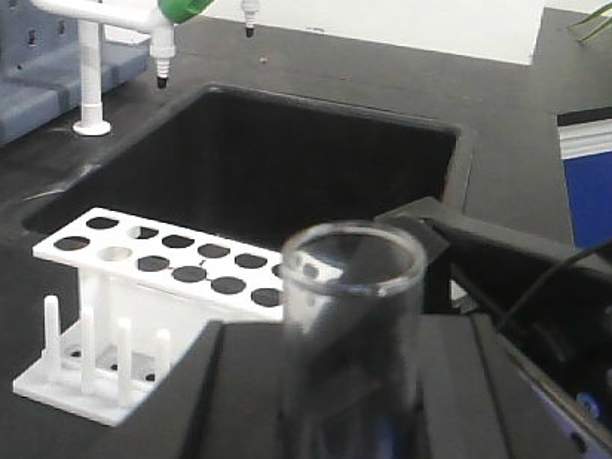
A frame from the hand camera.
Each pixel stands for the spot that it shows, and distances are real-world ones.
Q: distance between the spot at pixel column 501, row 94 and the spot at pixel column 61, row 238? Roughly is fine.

It comes to 0.89 meters.

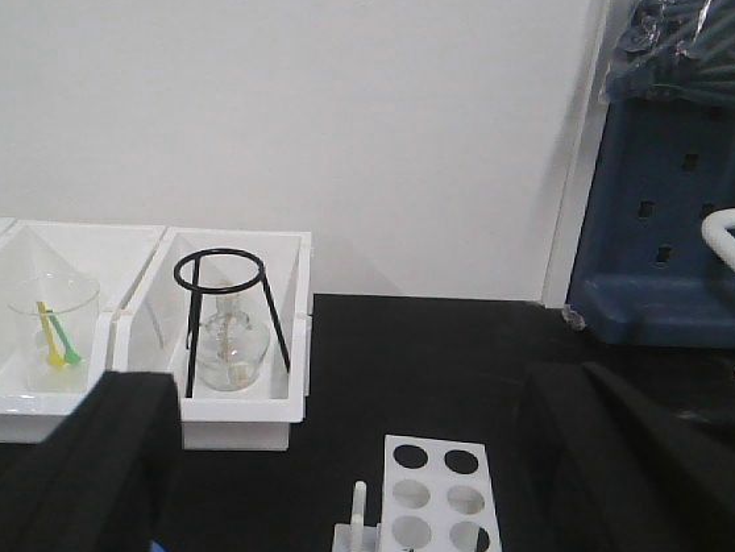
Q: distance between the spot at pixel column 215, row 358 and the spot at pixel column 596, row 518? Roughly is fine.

It comes to 0.55 meters.

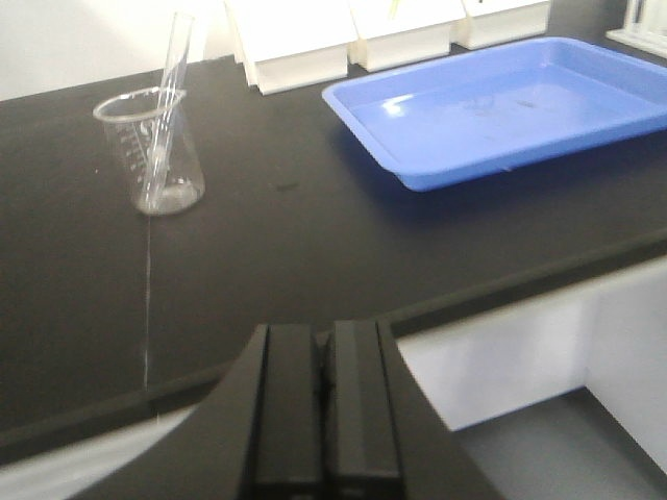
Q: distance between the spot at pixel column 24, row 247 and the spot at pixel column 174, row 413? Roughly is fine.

It comes to 0.25 meters.

